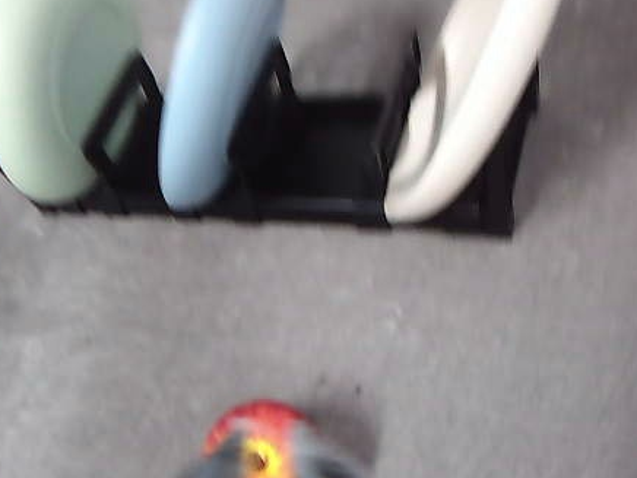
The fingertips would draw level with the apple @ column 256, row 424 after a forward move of 18.3 cm.
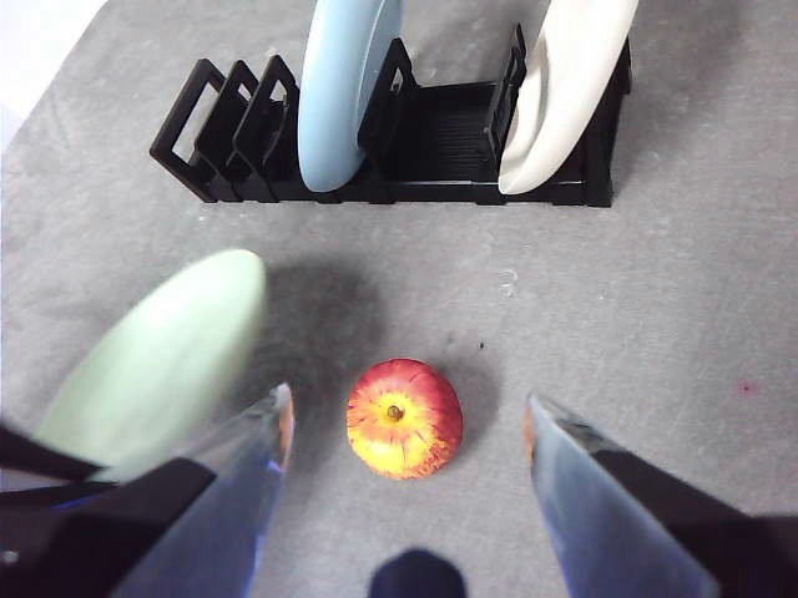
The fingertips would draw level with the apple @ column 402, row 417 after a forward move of 16.4 cm.
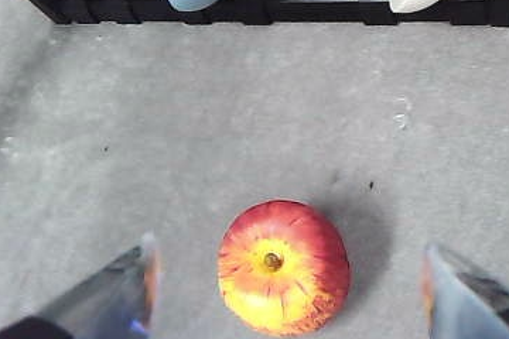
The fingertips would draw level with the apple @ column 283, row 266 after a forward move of 16.5 cm.
